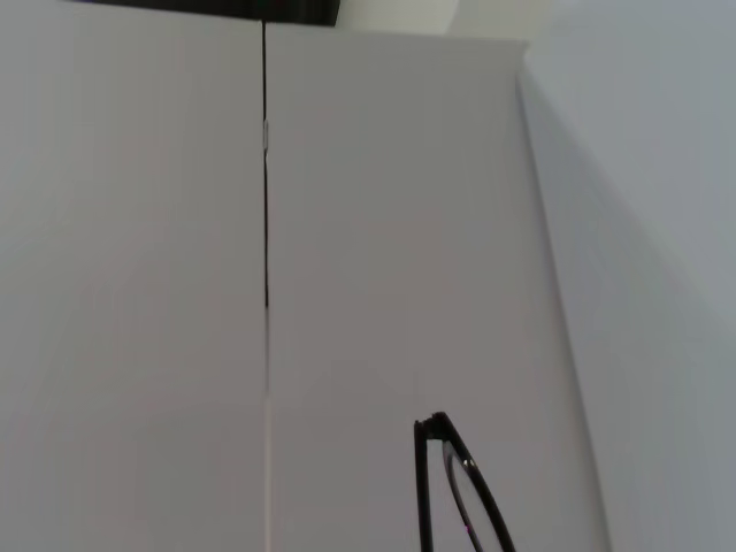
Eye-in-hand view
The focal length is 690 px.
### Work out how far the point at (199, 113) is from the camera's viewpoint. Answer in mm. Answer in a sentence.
The point at (199, 113) is at a depth of 884 mm.

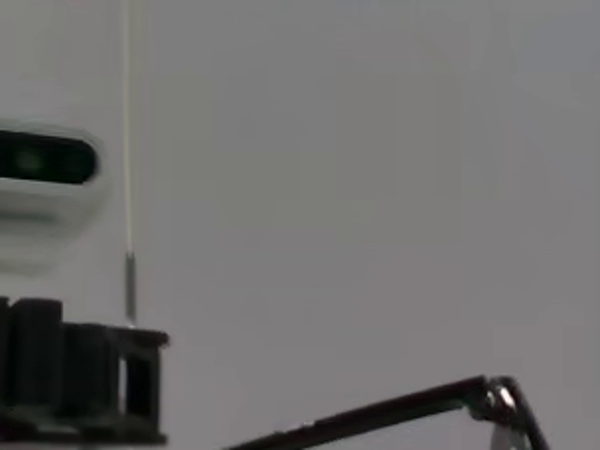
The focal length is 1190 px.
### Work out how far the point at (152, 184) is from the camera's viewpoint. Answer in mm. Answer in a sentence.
The point at (152, 184) is at a depth of 807 mm.

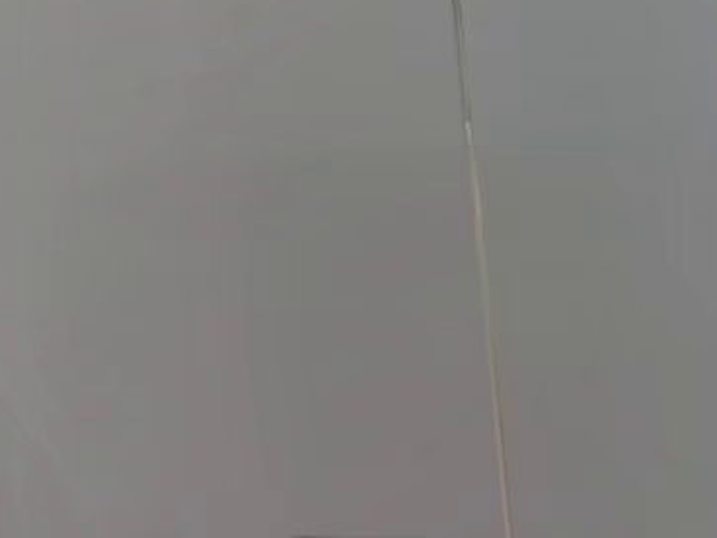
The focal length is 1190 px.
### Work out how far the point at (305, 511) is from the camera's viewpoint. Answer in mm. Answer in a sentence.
The point at (305, 511) is at a depth of 777 mm.

